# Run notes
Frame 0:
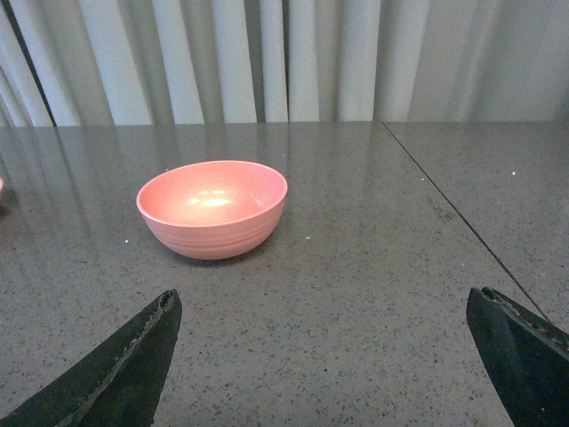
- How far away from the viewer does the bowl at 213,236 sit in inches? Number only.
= 10.9
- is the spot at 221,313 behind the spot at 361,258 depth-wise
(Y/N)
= N
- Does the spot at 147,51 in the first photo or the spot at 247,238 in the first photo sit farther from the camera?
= spot at 147,51 in the first photo
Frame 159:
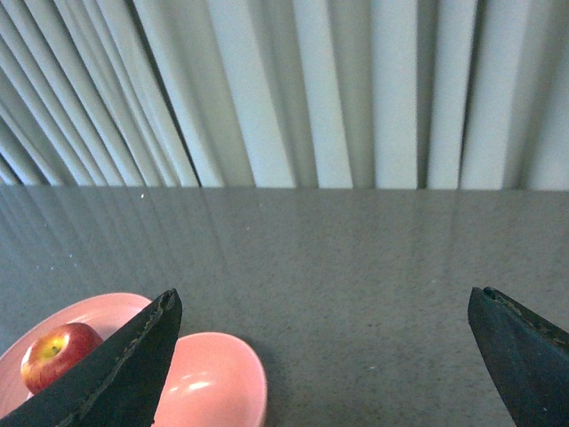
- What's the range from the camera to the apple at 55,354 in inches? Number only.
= 13.7
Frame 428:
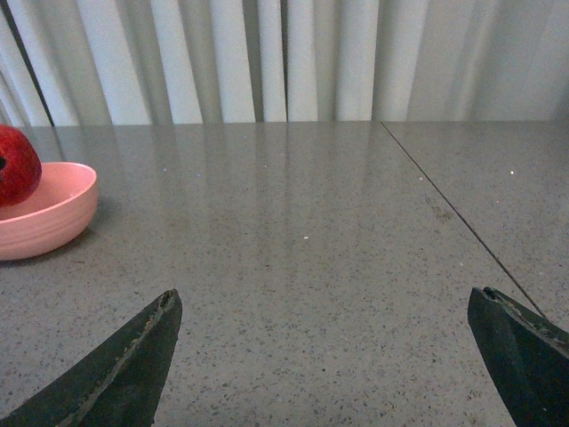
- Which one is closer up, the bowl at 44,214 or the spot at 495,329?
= spot at 495,329
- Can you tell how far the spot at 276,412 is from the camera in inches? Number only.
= 7.9
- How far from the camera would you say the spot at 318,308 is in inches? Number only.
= 10.6
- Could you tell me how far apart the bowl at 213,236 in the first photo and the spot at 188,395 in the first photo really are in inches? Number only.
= 4.4
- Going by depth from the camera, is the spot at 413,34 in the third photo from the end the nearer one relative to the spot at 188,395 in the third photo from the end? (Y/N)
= N
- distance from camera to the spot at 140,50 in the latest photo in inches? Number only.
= 26.7
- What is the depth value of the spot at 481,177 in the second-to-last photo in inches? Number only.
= 22.0
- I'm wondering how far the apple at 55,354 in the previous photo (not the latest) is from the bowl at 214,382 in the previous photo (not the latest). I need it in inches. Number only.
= 6.3
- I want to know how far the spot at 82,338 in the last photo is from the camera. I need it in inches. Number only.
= 9.7
